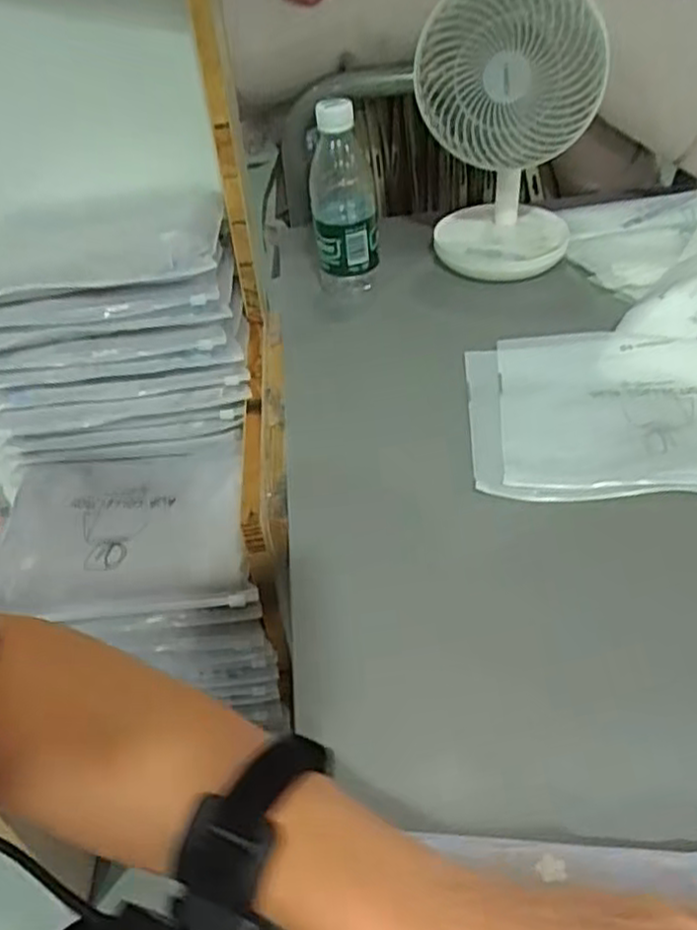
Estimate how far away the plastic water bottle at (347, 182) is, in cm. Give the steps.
Edges: (331, 98), (352, 290)
Real size ≈ 18.0 cm
Apparent size = √((352 − 331)² + (290 − 98)²) = 193 px
Focal length ≈ 740 px
Distance from the camera = focal length × real size / apparent size = 740 × 18.0 / 193 = 69.0 cm
